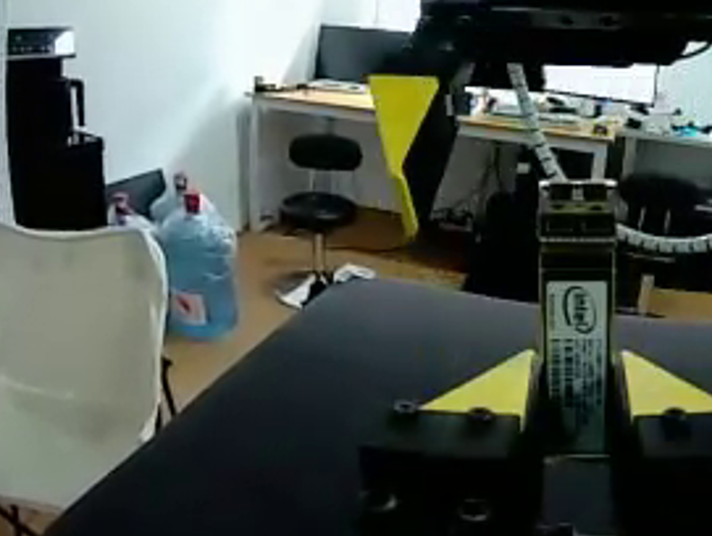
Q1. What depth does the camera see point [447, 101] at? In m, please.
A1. 0.146

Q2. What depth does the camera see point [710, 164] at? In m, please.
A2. 2.153

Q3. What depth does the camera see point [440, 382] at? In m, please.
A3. 0.450

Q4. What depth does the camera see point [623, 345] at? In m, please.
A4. 0.481

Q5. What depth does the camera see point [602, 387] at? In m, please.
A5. 0.104

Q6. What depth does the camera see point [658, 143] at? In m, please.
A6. 2.167

